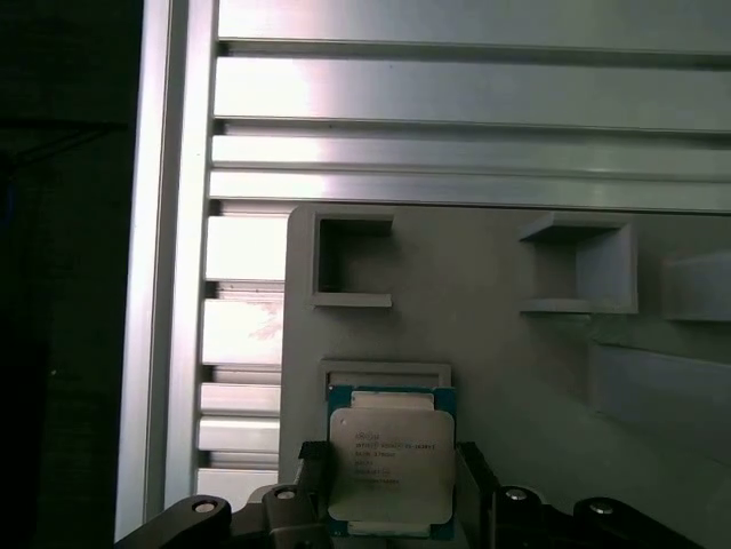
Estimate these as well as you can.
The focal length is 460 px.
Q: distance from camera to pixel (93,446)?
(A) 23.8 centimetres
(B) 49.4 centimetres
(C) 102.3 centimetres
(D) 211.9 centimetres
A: (C) 102.3 centimetres
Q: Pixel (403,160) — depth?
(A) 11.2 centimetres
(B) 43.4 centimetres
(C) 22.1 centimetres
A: (C) 22.1 centimetres
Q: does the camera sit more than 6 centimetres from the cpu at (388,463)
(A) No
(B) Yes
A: (B) Yes
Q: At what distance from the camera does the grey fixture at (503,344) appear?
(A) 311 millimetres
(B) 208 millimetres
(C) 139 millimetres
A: (B) 208 millimetres
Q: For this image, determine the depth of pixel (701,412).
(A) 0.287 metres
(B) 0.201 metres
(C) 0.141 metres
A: (C) 0.141 metres
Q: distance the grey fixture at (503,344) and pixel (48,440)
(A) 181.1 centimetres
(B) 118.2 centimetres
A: (B) 118.2 centimetres
